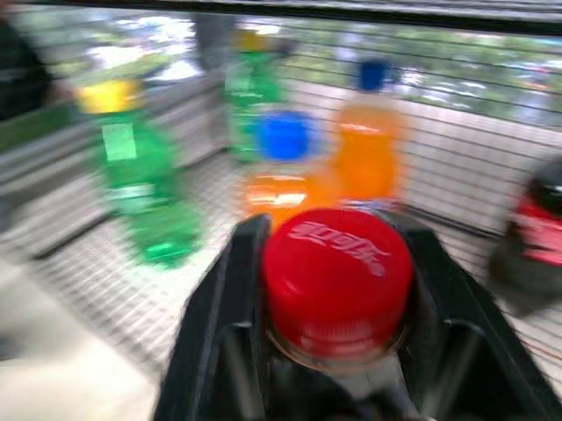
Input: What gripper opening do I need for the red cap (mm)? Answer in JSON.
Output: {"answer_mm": 27}
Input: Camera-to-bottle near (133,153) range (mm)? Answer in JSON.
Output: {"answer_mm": 248}
